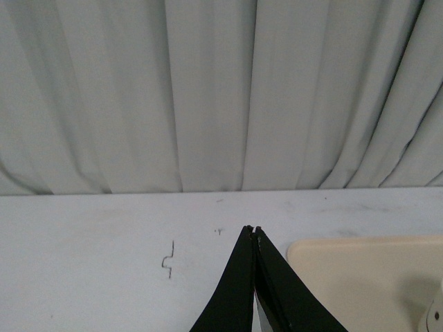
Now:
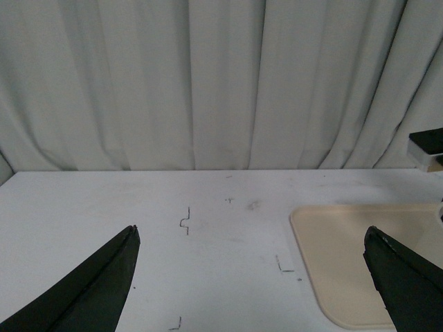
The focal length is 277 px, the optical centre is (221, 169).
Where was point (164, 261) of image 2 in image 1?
[140, 315]
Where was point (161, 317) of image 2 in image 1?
out of view
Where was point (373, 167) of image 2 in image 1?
[379, 186]
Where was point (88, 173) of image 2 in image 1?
[64, 198]
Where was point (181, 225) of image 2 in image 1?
[163, 266]
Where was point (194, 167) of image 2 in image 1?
[181, 189]
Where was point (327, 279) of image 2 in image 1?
out of view
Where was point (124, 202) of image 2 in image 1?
[101, 234]
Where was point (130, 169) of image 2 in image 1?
[111, 192]
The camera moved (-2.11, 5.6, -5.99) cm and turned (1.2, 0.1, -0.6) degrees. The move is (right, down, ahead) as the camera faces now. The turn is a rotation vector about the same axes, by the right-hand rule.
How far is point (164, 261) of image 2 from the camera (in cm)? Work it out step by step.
Match in image 1: (140, 315)
Lens distortion: small
Without the rotation = (140, 315) rotated by (-1.2, -0.1, 0.6) degrees = (137, 322)
Parallax in y = 322 - 261 = 61 px
Pixels from centre = 322 - 169 = 153 px
Depth = (focal length · move down - pixels from centre · move ahead) / parallax = (277 · 5.6 - 153 · (-5.99)) / 61 = (1551.2 - (-916.47)) / 61 = 2467.67 / 61 = 40.5 cm
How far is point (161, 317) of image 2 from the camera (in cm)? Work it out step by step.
Match in image 1: out of view, so can't triangulate
Estimated depth ≈ 33.0 cm
